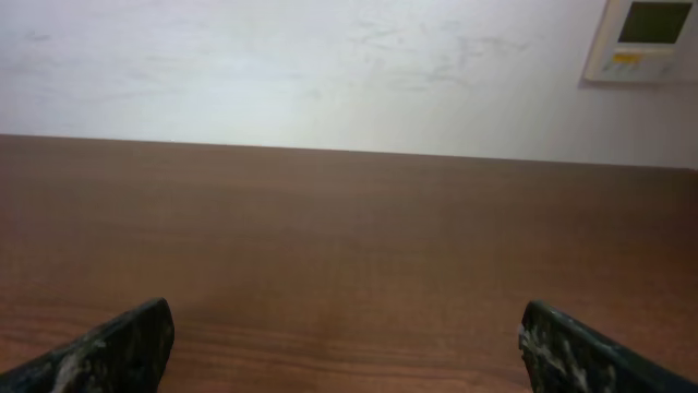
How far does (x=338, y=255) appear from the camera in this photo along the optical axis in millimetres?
383

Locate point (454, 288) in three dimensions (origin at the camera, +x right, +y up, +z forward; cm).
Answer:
(10.5, -9.1, 34.2)

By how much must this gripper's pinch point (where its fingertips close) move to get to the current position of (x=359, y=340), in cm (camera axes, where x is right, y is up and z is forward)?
(1.1, -8.4, 19.6)

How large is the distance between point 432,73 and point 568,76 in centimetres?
20.8

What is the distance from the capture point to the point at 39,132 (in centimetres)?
65.6

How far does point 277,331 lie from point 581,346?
261 millimetres

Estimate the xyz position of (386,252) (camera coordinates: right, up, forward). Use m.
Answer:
(0.045, -0.063, 0.388)

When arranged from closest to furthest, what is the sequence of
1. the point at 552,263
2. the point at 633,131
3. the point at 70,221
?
1. the point at 552,263
2. the point at 70,221
3. the point at 633,131

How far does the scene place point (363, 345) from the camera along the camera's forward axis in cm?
28.6

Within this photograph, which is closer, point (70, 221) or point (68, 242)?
point (68, 242)

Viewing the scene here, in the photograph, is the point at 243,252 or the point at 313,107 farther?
the point at 313,107

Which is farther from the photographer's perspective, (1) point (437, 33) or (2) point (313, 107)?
(2) point (313, 107)

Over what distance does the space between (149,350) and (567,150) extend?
2.214ft

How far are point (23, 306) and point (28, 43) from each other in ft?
1.64

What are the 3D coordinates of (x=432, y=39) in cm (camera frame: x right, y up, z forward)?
(13.0, 23.4, 53.2)

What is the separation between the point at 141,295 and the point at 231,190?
202 mm

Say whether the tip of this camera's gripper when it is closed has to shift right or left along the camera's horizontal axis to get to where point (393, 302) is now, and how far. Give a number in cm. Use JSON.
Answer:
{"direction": "right", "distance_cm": 4.4}

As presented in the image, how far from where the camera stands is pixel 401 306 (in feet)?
1.06

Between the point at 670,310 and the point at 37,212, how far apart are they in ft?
2.31

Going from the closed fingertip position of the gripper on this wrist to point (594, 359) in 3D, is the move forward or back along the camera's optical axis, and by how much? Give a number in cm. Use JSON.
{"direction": "back", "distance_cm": 2.6}

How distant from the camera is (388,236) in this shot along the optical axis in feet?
1.36

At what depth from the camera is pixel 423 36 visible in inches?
20.91

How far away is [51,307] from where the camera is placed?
31.1 cm

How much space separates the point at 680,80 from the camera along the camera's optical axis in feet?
1.72

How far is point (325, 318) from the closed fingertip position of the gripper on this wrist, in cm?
22.6

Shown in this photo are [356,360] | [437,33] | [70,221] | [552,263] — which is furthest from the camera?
[437,33]

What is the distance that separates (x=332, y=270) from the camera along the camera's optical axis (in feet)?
1.19
